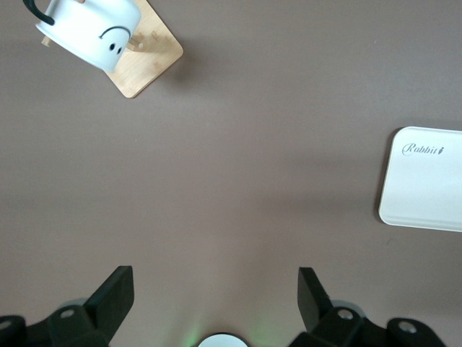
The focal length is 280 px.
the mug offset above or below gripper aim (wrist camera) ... up 8.4 inches
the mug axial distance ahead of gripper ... 6.5 inches
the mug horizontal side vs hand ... left
